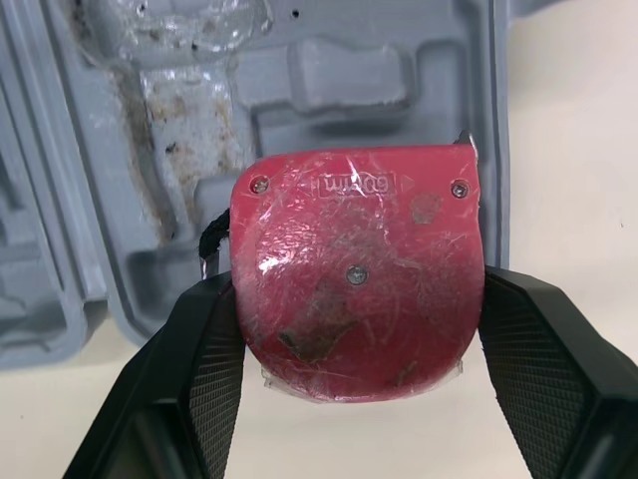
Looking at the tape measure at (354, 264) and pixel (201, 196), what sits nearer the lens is the tape measure at (354, 264).
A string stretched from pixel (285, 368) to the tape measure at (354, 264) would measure 2.7 cm.
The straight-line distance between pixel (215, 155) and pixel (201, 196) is 1.4 cm.
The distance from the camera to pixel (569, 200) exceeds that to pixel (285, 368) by 4.7 cm.
